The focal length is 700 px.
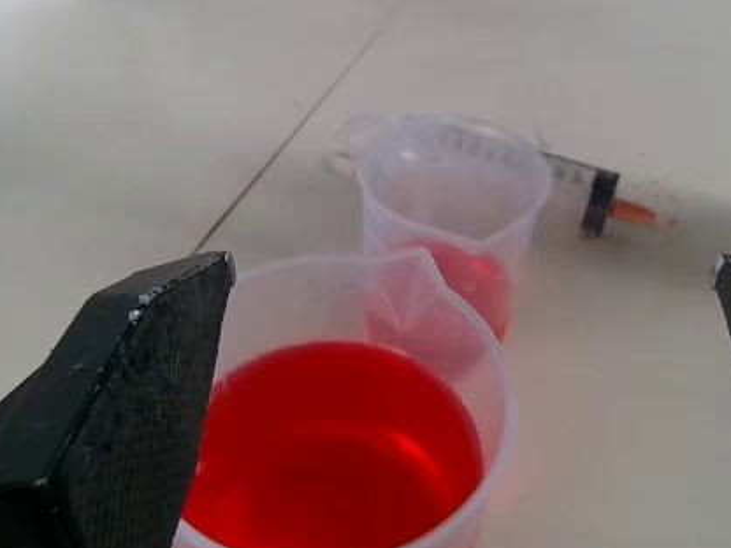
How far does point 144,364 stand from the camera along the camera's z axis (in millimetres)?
73

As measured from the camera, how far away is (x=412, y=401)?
0.734 ft

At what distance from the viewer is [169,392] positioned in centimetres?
7.9

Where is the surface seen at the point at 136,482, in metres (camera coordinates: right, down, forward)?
(-0.022, 0.020, 0.071)

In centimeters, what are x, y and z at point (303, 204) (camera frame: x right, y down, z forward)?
(-3.4, -3.8, 38.2)

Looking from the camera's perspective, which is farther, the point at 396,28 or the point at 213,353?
the point at 396,28

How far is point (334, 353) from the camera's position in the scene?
0.22m

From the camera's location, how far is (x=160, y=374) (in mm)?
77

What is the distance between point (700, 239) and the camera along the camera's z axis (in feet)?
1.20

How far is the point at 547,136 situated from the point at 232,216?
0.669 ft

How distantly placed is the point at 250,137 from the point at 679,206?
25.7 centimetres

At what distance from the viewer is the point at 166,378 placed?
78mm

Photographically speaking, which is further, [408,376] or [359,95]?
[359,95]

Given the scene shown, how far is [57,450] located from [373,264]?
15.1cm

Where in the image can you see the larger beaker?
(327, 506)

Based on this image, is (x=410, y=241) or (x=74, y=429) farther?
(x=410, y=241)

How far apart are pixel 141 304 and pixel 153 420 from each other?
0.040ft

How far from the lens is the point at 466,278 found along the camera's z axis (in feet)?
0.88
